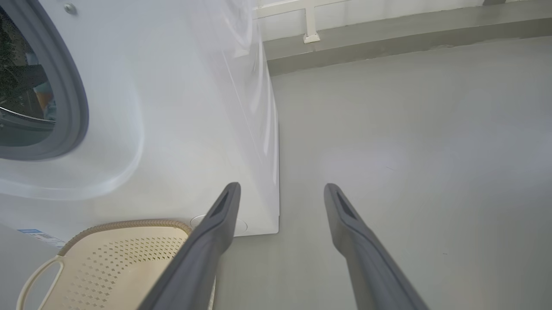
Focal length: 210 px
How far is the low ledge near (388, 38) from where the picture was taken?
86 centimeters
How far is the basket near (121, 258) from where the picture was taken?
47 centimeters
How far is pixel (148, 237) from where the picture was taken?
42 centimeters
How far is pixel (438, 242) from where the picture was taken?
41 centimeters
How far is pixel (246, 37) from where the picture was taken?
36 centimeters
